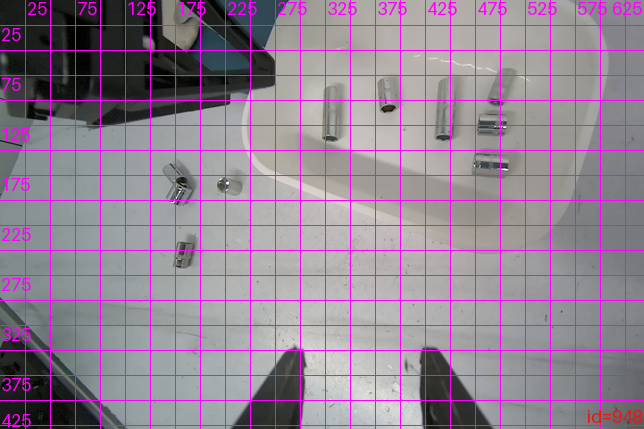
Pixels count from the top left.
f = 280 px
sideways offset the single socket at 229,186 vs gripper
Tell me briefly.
Maybe 0.144 meters left.
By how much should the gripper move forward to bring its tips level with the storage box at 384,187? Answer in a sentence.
It's 0.178 meters.
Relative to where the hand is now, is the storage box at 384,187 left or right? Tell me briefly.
Right, judging by the image.
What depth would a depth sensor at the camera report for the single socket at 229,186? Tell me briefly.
Around 0.297 meters.
